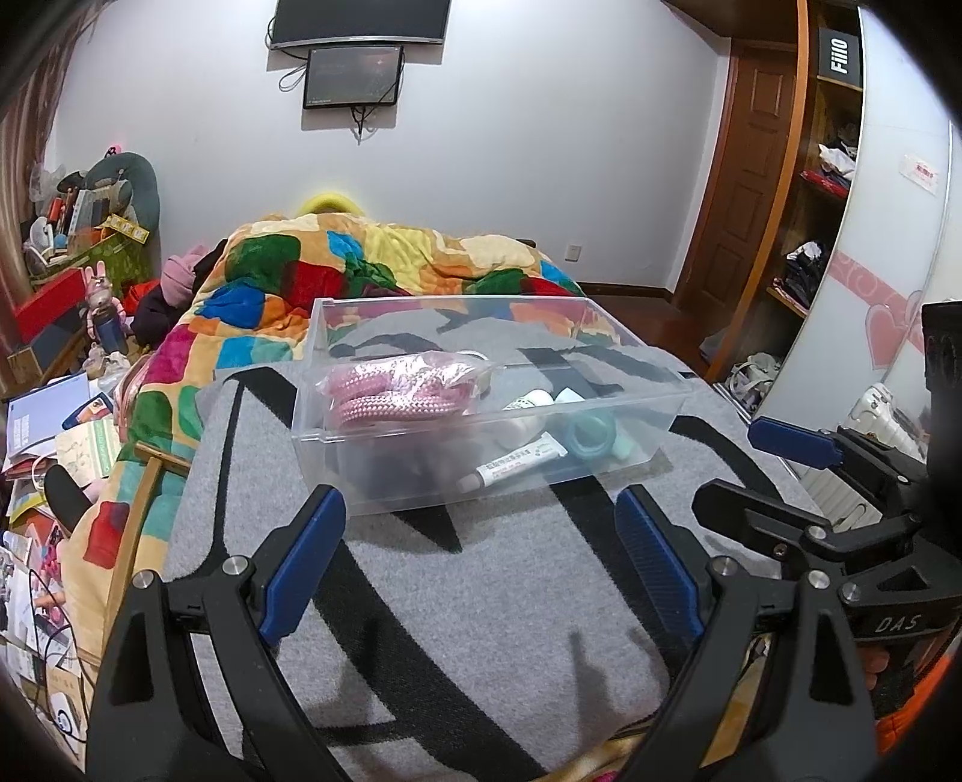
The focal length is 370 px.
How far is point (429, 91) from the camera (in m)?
1.21
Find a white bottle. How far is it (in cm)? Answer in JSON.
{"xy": [516, 432], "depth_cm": 19.5}
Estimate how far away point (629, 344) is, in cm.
29.6
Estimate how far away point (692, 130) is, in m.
1.59
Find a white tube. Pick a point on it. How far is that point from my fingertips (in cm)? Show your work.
Where the fingertips would meet: at (480, 485), depth ≈ 13.1 cm
White tube: at (546, 449), depth ≈ 21.4 cm
Ahead = object depth − fingertip depth = 21.4 − 13.1 = 8.3 cm
Right of the fingertips ≈ 3.8 cm
Down from the fingertips ≈ 0.1 cm
Distance = √(ahead² + right² + down²) = √(8.3² + 3.8² + 0.1²) = 9.1 cm
